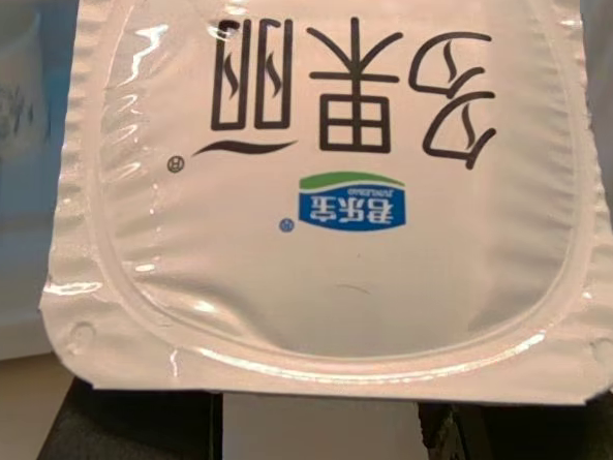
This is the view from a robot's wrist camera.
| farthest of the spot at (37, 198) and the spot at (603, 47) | the spot at (37, 198) |
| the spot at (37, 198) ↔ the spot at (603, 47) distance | 32.7 centimetres |
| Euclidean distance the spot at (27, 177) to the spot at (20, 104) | 4.8 centimetres |
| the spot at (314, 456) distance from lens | 38.4 centimetres |
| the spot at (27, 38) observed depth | 37.8 centimetres |
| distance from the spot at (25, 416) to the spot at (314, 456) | 16.7 centimetres |
